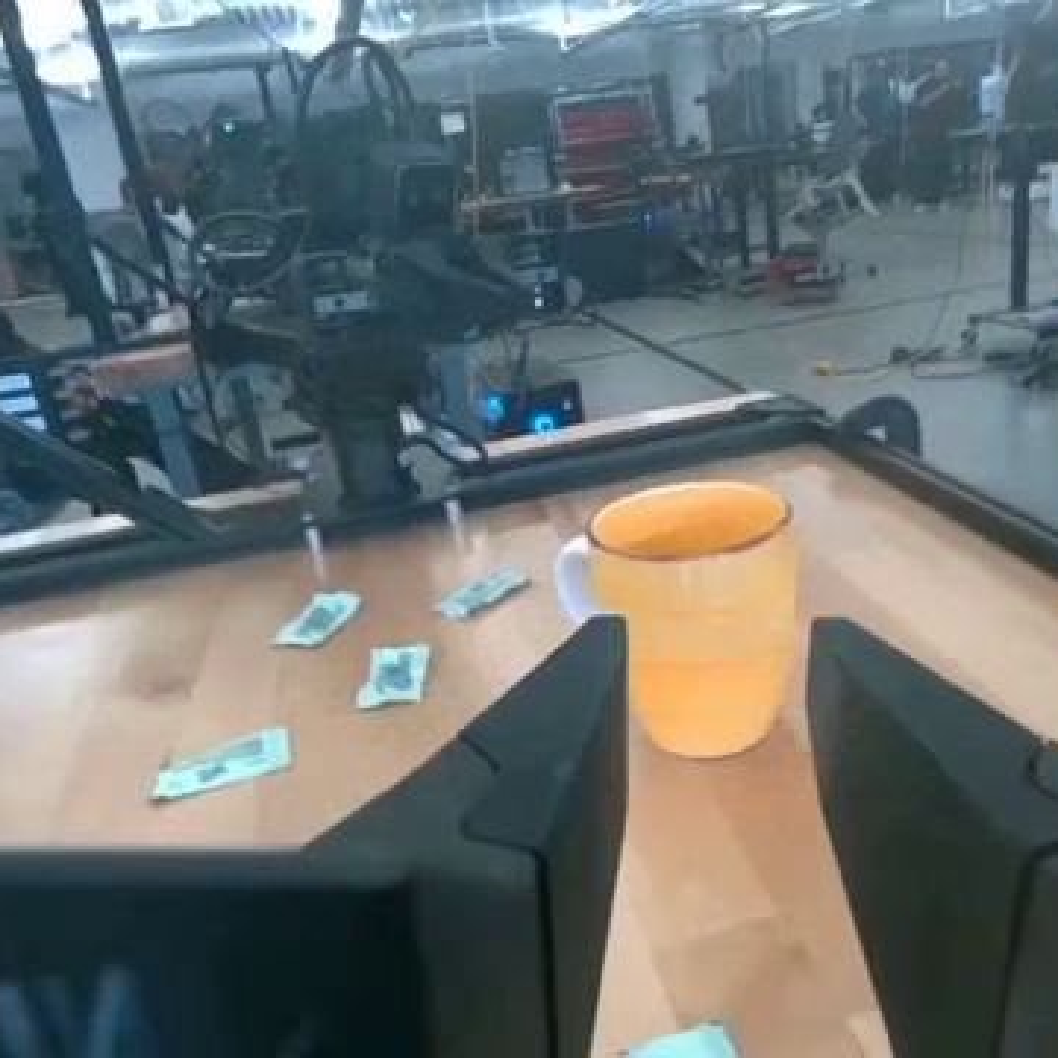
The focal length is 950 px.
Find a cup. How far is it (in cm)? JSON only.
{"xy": [692, 612], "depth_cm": 37.8}
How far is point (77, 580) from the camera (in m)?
0.71
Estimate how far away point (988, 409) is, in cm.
368.8
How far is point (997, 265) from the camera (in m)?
4.63
